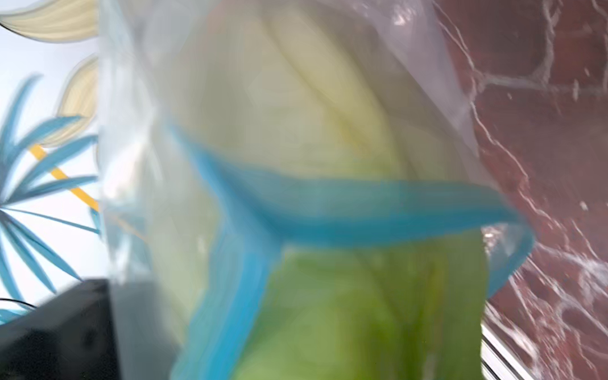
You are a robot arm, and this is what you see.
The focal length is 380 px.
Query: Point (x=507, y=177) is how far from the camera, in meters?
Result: 0.247
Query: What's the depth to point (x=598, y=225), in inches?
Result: 7.7
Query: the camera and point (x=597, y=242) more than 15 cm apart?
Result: Yes
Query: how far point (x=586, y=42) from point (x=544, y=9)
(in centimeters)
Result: 2.8
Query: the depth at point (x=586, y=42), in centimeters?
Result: 17.1
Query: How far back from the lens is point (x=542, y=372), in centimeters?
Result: 27.9
